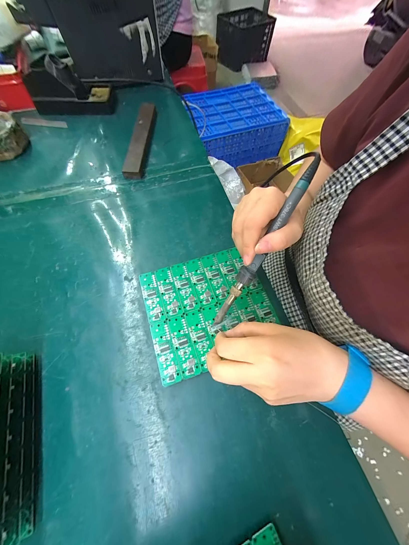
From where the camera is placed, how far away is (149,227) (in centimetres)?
30.8

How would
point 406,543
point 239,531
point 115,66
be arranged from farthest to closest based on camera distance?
point 406,543 → point 115,66 → point 239,531

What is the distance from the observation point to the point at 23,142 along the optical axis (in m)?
0.35

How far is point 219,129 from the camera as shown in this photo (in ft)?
3.16

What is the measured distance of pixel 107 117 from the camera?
0.42 metres

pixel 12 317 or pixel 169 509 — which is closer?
pixel 169 509

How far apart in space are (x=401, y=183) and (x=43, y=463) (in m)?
0.41

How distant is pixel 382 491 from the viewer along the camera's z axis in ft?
2.28

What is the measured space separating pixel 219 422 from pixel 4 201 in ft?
1.47

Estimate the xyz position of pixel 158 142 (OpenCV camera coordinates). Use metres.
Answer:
(-0.090, -0.253, 0.383)

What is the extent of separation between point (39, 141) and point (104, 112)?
14.4 cm

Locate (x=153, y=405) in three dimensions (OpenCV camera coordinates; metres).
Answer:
(-0.055, 0.143, 0.211)

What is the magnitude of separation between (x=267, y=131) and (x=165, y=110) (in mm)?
784

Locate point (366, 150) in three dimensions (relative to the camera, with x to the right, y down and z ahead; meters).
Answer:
(0.149, -0.112, 0.180)

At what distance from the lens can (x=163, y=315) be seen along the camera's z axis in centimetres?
24.0

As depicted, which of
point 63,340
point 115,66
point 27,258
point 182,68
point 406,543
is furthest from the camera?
point 182,68

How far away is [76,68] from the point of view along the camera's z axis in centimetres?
41.2

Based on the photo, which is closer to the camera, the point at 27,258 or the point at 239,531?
the point at 239,531

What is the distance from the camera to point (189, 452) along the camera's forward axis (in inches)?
7.68

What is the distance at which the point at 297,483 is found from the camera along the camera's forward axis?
0.19 m

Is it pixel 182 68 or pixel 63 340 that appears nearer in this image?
pixel 63 340

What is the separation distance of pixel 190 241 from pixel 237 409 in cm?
22.3

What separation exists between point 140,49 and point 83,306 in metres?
0.55
